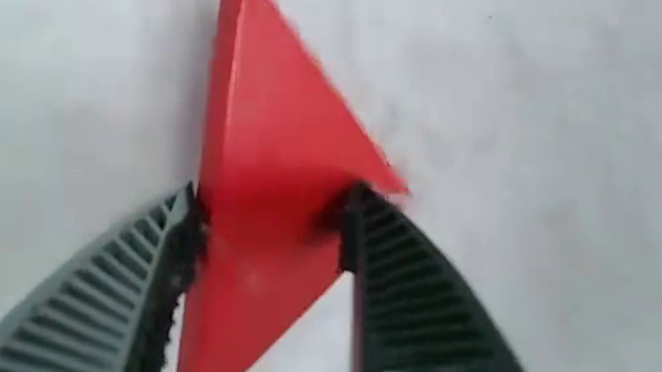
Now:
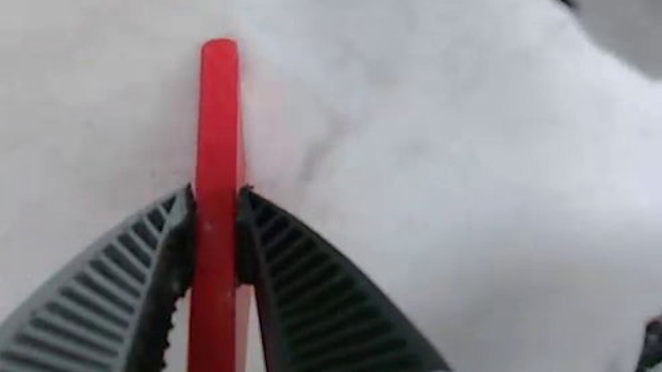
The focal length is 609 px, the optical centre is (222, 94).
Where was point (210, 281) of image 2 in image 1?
moved
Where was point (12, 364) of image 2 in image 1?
on the gripper
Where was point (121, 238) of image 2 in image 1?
on the gripper
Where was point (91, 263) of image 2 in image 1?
on the gripper
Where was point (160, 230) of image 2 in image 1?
on the gripper
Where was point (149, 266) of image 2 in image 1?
on the gripper
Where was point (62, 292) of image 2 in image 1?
on the gripper
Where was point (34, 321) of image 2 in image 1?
on the gripper
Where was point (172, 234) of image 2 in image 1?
on the gripper
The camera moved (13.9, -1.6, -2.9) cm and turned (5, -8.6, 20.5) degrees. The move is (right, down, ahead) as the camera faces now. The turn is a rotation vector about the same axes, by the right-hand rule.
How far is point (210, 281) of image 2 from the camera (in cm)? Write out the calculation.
In image 1: it moved, so can't triangulate
Depth ~ 12.4 cm
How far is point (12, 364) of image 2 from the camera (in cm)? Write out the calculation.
In image 1: it moves with the camera, so can't triangulate
Depth ~ 8.7 cm
